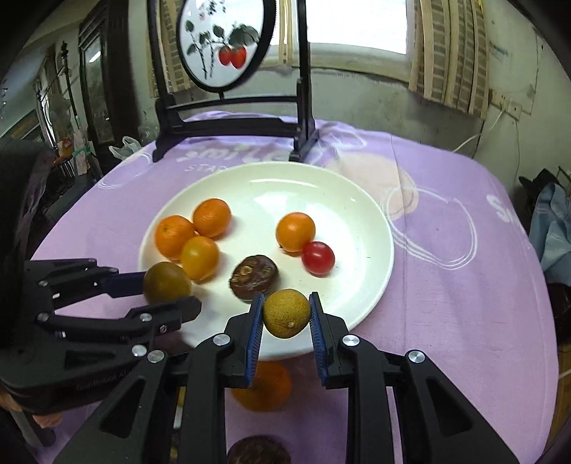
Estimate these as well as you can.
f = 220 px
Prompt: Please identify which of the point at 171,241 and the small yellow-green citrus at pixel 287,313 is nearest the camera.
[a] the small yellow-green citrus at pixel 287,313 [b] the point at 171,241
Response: [a] the small yellow-green citrus at pixel 287,313

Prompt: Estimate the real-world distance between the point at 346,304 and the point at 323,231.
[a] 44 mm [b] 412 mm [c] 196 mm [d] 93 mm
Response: [d] 93 mm

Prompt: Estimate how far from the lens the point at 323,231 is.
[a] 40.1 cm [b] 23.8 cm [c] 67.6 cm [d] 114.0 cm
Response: [b] 23.8 cm

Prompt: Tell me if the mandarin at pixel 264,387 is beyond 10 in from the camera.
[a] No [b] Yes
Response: [a] No

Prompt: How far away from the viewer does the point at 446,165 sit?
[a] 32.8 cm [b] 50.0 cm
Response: [a] 32.8 cm

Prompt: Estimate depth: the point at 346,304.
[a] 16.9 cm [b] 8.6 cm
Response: [a] 16.9 cm

